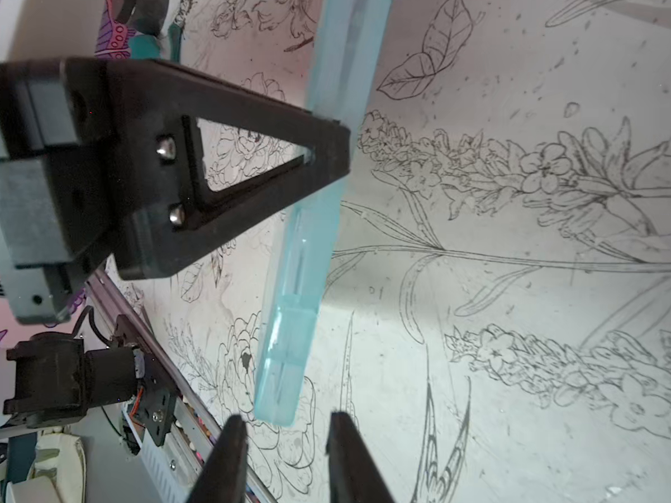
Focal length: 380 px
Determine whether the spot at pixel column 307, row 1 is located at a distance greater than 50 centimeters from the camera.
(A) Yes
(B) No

(B)

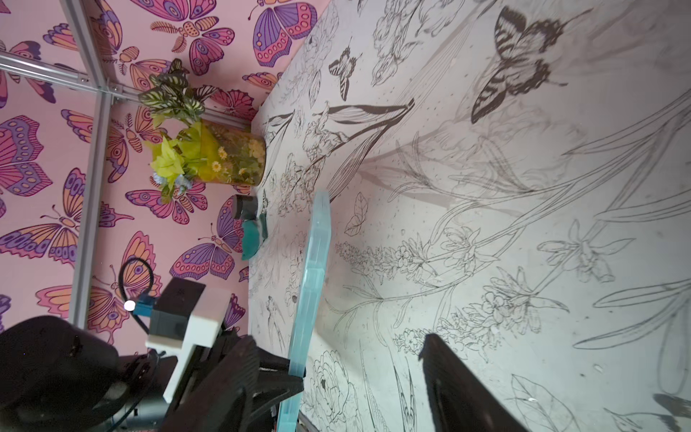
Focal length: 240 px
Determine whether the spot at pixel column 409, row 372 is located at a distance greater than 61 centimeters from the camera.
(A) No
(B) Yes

(A)

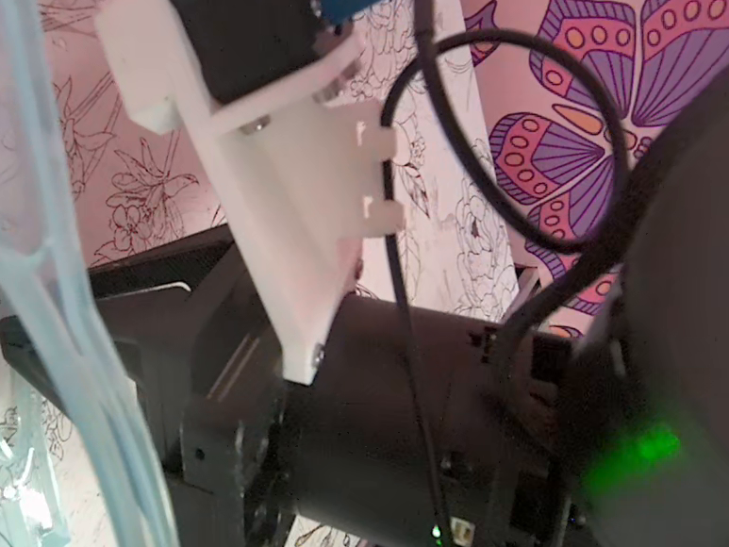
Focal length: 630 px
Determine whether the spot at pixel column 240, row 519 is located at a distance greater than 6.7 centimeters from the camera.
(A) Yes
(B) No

(A)

